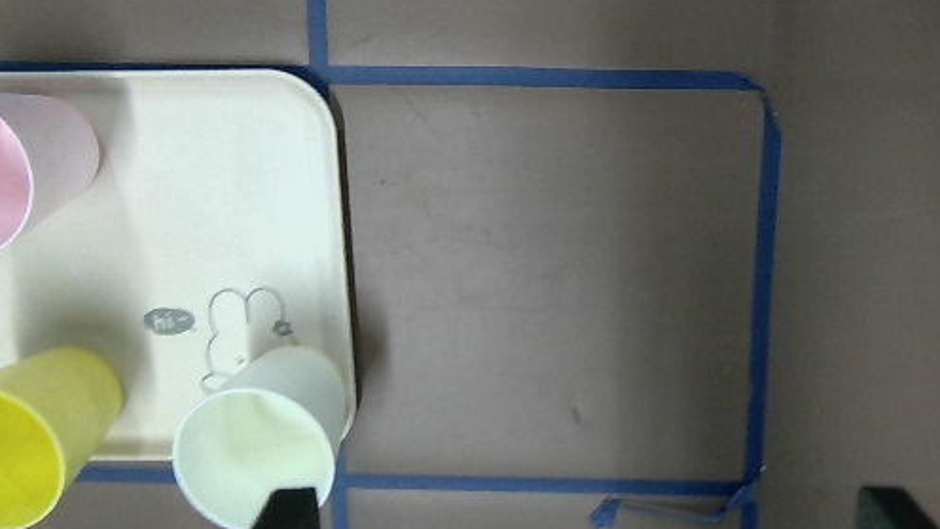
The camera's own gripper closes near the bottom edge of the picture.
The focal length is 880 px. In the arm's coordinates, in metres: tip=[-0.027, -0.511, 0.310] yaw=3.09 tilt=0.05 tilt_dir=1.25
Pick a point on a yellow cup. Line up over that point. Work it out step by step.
Yellow cup: pixel (12, 437)
Spot straight below the gripper: (562, 200)
Error right in the image ≈ -0.301 m
Error up in the image ≈ -0.119 m
Image right, in the arm's axes = (cos(yaw), sin(yaw)) = (cos(3.09), sin(3.09)) = (-0.999, 0.052)
Image up, in the arm's axes = (-sin(yaw), cos(yaw)) = (-0.052, -0.999)
Move = error right * image right + error up * image up = -0.301 * (-0.999, 0.052) + (-0.119) * (-0.052, -0.999) = (0.307, 0.103) m
New position = tip + move = (-0.027, -0.511) + (0.307, 0.103) = (0.280, -0.408) m
Length of the move = sqrt(0.307^2 + 0.103^2) = 0.324 m
Lined up to begin with (within 0.02 m)? 0.324 >= 0.02, so no
